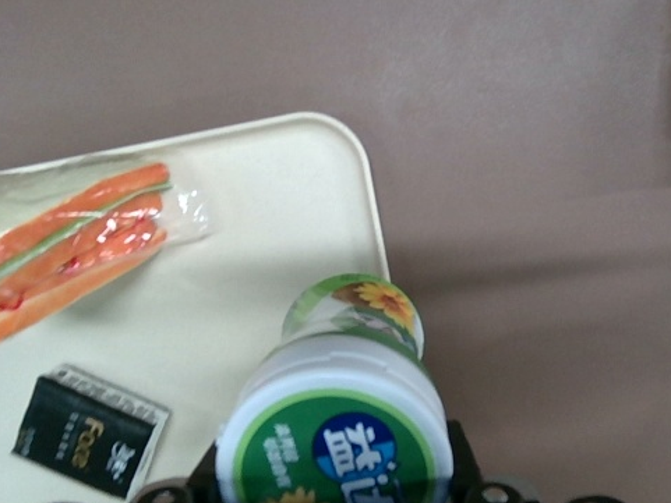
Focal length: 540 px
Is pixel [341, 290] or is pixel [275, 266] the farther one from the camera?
Pixel [275, 266]
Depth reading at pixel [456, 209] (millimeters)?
298 mm
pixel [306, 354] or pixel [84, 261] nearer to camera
Pixel [306, 354]
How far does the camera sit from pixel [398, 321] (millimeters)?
175 mm
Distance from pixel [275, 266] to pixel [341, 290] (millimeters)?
133 mm
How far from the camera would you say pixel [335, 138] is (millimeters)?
297 mm
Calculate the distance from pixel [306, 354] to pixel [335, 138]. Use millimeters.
193 mm
